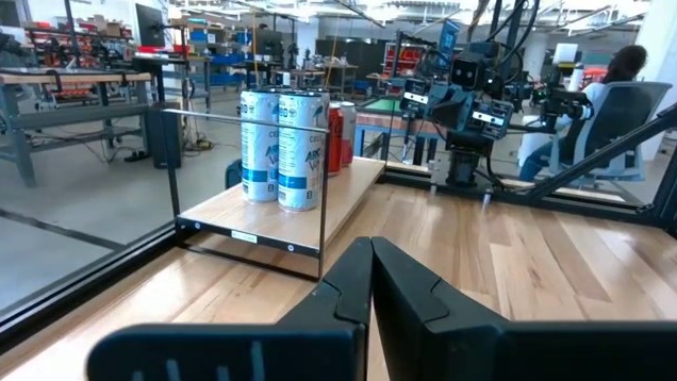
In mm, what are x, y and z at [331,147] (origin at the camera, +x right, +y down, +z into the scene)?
(-13, -77, 622)

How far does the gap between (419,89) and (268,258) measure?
1.227 ft

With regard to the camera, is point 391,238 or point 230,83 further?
point 230,83

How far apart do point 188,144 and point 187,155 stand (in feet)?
1.34

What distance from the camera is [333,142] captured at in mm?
623

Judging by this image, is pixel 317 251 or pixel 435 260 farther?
pixel 435 260

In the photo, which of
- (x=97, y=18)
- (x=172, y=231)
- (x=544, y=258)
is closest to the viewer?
(x=172, y=231)

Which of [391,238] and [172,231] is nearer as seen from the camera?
[172,231]

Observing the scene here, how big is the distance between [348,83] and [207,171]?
1.73 m

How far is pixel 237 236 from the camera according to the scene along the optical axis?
41.9 cm

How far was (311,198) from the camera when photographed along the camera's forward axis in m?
0.49

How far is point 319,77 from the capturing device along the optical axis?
12.090ft

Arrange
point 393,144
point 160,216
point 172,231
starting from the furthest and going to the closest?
point 393,144 → point 160,216 → point 172,231

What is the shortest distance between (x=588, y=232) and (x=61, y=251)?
7.908 feet

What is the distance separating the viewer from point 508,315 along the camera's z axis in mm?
370

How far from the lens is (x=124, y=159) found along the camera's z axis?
3544mm

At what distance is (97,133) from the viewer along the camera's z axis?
137.33 inches

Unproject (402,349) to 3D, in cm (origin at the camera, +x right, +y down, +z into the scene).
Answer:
(1.3, 3.3, 7.1)

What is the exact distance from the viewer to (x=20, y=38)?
3.12 m

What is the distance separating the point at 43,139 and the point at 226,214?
3844mm

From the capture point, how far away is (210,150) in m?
4.03

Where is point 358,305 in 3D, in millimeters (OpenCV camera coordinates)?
(4, 21, 63)

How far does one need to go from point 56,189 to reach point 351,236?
3.12 meters
